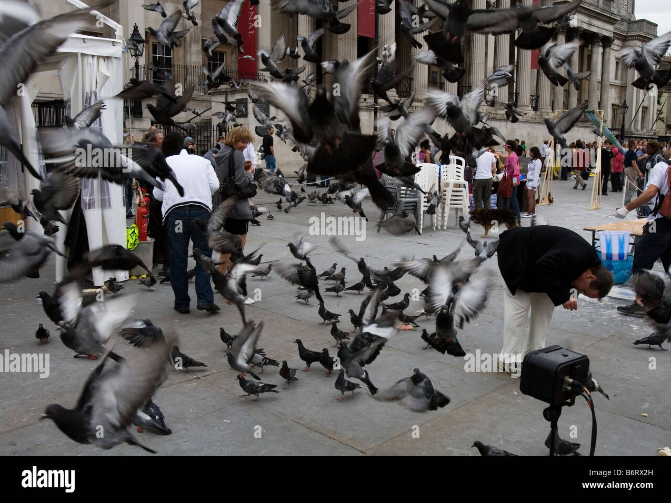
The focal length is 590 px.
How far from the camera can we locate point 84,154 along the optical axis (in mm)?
4647

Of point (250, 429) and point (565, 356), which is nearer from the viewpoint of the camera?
point (565, 356)

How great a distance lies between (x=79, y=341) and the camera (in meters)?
4.87

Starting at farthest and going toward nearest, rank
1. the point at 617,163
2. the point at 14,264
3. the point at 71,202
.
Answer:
the point at 617,163 > the point at 71,202 > the point at 14,264

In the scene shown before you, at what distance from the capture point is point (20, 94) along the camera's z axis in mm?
8225

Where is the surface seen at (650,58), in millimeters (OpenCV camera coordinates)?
(3348, -2052, 6302)

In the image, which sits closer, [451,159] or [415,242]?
[415,242]

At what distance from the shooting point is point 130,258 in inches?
219

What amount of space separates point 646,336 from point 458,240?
6.10m

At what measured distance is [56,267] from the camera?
28.1ft

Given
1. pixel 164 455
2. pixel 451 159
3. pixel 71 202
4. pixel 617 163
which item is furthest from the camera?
pixel 617 163

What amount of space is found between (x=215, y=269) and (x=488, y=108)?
3295 cm

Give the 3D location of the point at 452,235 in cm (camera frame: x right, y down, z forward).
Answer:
(261, -35, 1326)

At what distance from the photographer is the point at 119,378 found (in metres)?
3.30

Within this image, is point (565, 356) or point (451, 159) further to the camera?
point (451, 159)

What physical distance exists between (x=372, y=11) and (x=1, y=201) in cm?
1426

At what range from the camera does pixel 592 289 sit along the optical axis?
14.6ft

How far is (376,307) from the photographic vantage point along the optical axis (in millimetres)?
5382

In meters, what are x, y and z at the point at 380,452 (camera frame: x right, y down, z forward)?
(0.31, 1.39, 4.11)

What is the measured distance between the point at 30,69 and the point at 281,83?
1.38 metres

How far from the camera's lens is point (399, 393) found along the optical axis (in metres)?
4.55

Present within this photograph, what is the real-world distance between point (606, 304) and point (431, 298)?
374 cm

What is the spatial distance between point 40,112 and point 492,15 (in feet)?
46.2
